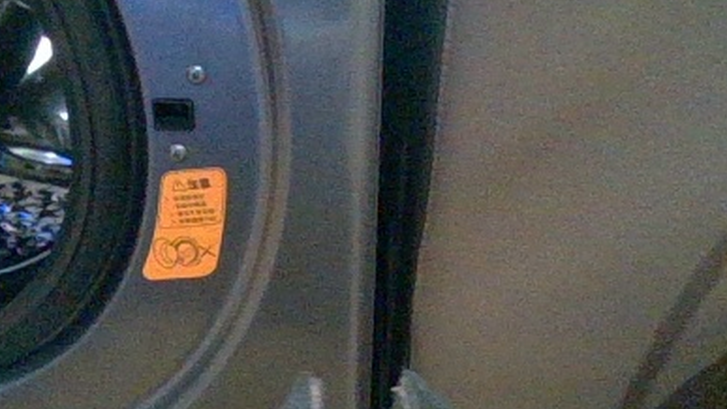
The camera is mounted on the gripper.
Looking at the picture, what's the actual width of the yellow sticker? 3.3 cm
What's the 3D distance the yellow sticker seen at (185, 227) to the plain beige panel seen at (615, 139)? 19.8 cm
